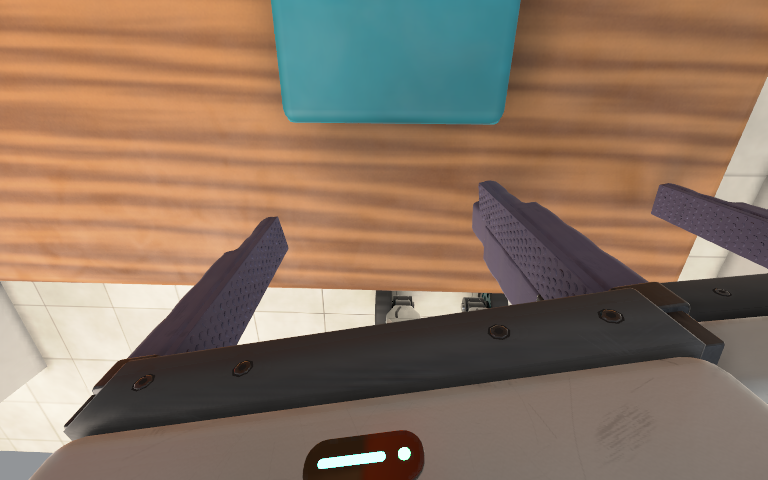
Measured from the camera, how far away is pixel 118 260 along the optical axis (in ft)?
1.000

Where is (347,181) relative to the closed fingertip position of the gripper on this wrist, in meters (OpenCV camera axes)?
(-0.028, -0.033, 0.058)

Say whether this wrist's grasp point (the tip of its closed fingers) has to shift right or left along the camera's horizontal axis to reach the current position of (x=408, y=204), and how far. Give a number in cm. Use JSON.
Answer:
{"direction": "right", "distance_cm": 2.4}

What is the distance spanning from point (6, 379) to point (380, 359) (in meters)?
2.126

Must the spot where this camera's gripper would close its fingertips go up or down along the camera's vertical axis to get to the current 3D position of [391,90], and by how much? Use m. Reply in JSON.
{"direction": "up", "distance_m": 0.074}

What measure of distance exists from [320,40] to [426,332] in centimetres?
17.9

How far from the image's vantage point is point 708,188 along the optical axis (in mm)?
258

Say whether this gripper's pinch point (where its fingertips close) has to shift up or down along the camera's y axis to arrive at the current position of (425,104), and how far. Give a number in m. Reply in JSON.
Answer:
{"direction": "up", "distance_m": 0.067}

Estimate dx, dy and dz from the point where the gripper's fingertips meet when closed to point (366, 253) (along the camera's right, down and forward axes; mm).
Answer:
(-13, 27, 85)

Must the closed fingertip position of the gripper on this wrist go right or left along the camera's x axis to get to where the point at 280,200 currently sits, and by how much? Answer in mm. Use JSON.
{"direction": "left", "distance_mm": 86}

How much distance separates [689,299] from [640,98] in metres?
0.195

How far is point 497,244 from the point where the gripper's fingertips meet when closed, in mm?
74

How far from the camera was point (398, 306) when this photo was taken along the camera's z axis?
42.91 inches

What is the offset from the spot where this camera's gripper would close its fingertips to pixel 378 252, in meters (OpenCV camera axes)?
(-0.002, 0.026, 0.084)

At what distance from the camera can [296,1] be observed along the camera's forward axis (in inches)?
6.91

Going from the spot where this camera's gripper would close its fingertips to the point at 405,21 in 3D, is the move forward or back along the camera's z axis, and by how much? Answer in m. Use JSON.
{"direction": "back", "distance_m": 0.030}

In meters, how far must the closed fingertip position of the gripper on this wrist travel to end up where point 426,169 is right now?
0.076

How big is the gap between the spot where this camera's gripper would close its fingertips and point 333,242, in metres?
0.094

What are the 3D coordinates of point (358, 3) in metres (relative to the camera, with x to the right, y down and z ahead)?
(-0.014, -0.129, 0.175)

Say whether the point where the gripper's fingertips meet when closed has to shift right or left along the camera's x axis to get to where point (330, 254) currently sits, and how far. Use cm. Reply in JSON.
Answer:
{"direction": "left", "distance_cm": 4.6}
